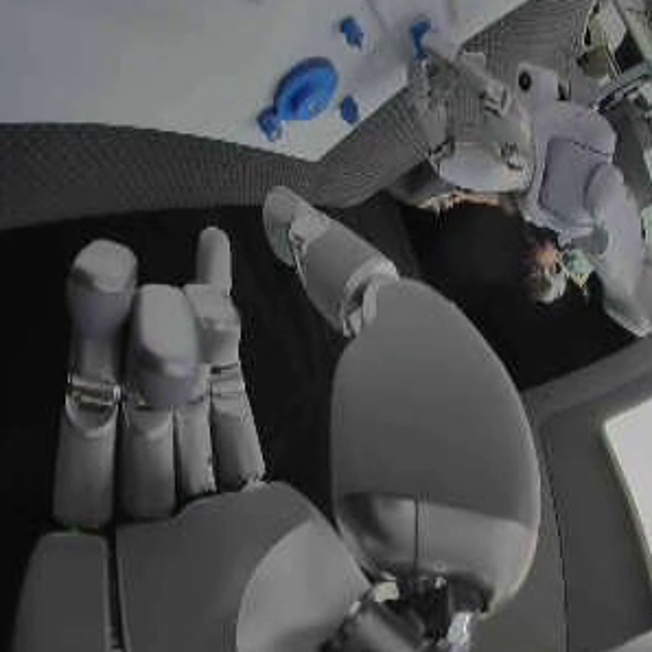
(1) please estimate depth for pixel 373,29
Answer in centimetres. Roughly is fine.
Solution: 20 cm.
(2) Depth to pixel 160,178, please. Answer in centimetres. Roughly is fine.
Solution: 24 cm.
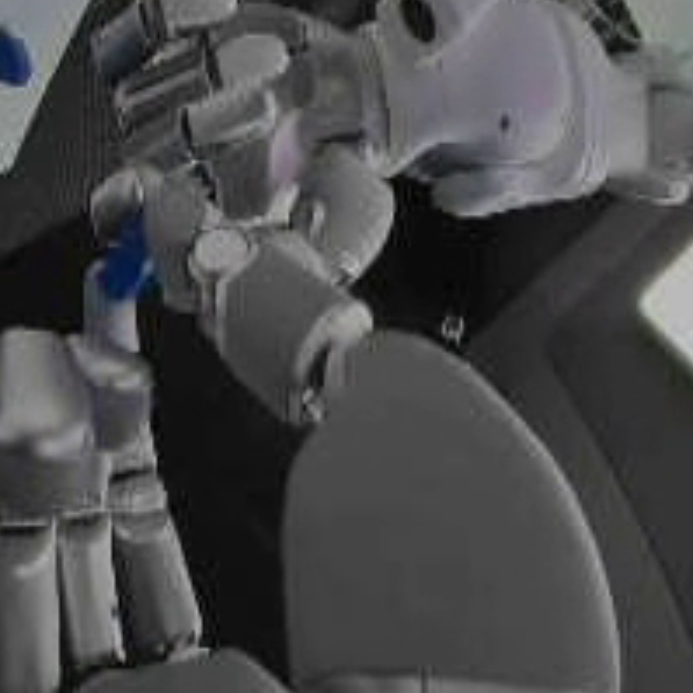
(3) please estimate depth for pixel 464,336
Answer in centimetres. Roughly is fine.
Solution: 335 cm.
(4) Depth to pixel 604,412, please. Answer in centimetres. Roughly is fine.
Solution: 219 cm.
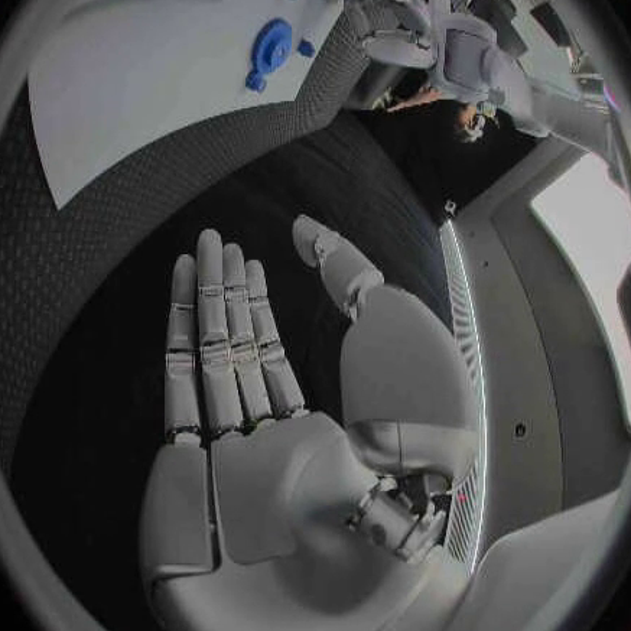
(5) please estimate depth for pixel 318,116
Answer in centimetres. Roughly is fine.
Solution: 47 cm.
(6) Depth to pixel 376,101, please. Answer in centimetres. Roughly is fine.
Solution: 123 cm.
